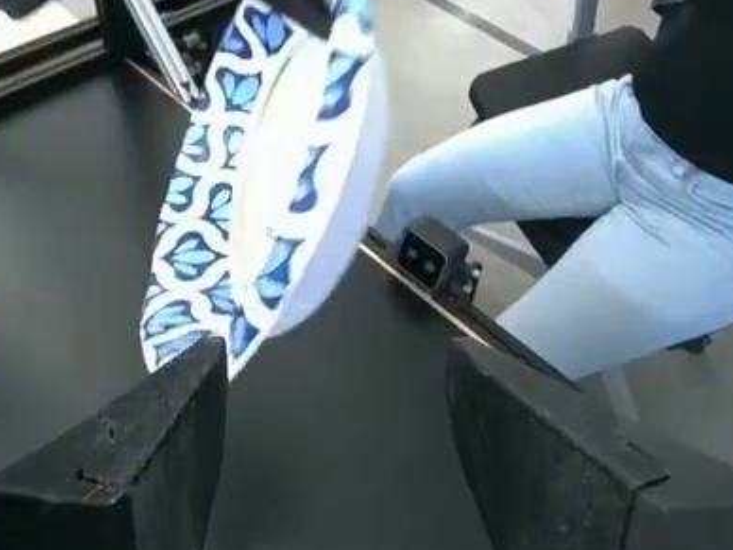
Of the two, the surface at column 412, row 4 and the surface at column 129, row 344, which is closest to the camera?
Answer: That would be the surface at column 129, row 344.
What's the depth to the surface at column 537, row 161 (metres)?
Answer: 0.869 meters or so.
The surface at column 348, row 314 — depth (metres)?
Answer: Close to 0.494 meters.
Is the surface at column 512, row 46 more than 1.4 meters from where the picture was taken? (Y/N)
Answer: Y.
Give the range difference of the surface at column 471, row 17 relative to the surface at column 48, row 469. I need it in metres.
Answer: Depth difference is 2.112 meters.
What is the Euclidean distance between the surface at column 412, row 4 and the surface at column 129, row 344 (metres)?
Answer: I'd say 2.064 meters.
